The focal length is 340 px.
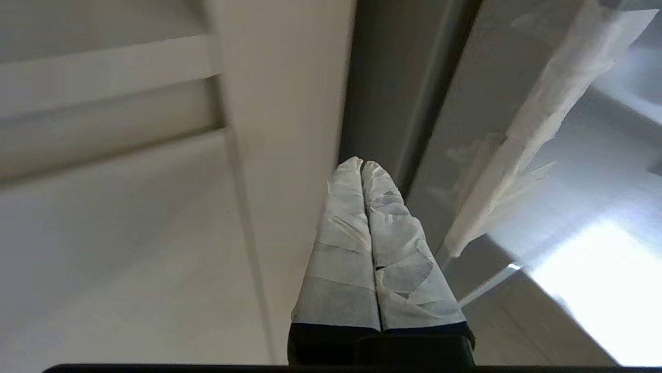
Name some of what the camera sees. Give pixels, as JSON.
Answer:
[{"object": "steel panel", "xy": [517, 104]}]

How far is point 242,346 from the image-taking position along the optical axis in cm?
34.7

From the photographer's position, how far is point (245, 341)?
343 millimetres

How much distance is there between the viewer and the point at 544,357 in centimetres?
108.8
